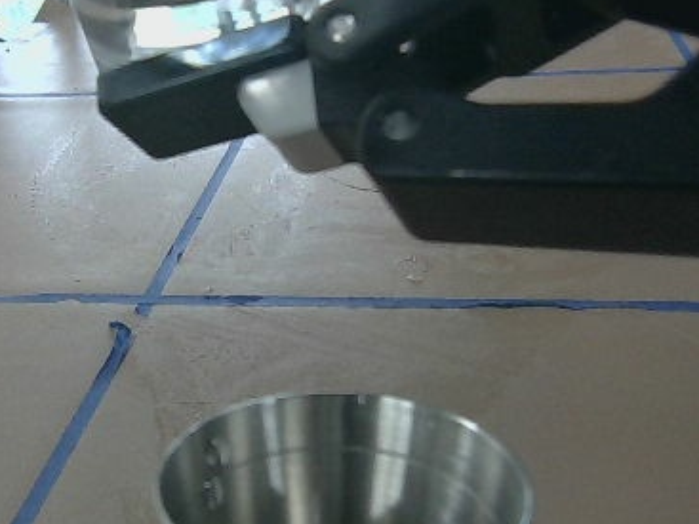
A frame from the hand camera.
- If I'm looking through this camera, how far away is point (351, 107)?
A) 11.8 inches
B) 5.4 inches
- B
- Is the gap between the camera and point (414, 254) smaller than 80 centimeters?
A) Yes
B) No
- A
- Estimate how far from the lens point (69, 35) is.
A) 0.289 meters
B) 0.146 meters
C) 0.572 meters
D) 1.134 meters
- D
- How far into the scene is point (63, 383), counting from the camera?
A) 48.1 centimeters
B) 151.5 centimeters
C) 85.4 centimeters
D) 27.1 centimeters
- A
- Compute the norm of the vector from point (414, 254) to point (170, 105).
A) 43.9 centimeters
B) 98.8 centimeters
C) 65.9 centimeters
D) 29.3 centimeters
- A
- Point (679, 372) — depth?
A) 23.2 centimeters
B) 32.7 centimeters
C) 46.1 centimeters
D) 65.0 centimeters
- C
